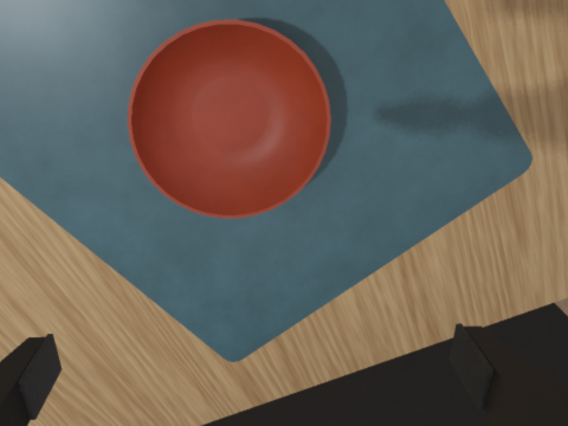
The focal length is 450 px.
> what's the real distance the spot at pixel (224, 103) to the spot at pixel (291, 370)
13.3 inches
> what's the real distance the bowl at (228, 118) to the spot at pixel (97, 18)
5.2 inches
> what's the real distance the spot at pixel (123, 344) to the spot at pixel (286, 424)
13.4 inches
